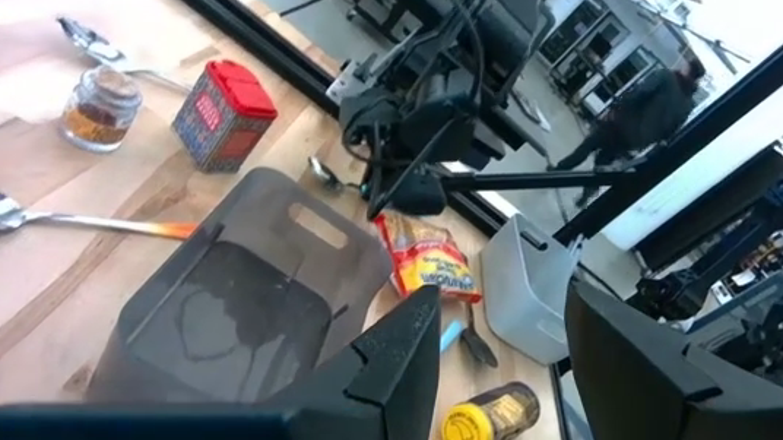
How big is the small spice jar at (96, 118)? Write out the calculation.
True size ≈ 6.6 cm
Endpoints: (83, 148), (118, 71)
Size in the image = sqrt((118 - 83)^2 + (148 - 71)^2) = 85 px
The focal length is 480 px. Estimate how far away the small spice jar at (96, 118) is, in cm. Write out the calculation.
Depth = focal length * true size / size in the image = 480 * 6.6 / 85 = 37.3 cm
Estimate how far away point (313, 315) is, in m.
0.416
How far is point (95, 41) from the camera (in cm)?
43.0
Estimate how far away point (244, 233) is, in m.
0.399
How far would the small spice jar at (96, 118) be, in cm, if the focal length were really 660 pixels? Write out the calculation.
Depth = focal length * true size / size in the image = 660 * 6.6 / 85 = 51.2 cm
